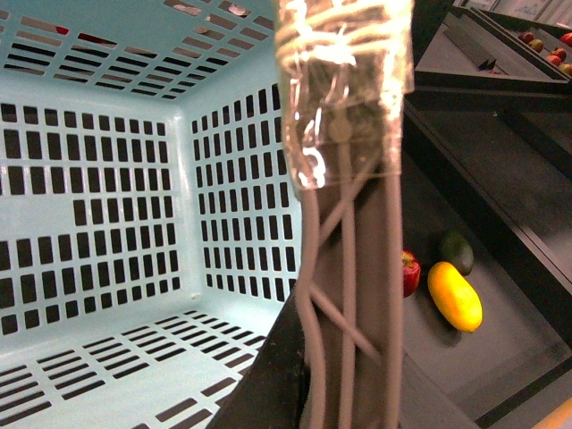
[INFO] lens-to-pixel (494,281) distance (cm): 72.8
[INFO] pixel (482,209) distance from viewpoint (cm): 79.4
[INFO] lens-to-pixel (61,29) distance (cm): 20.0
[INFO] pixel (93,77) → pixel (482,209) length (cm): 79.4
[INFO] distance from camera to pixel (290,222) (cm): 26.7
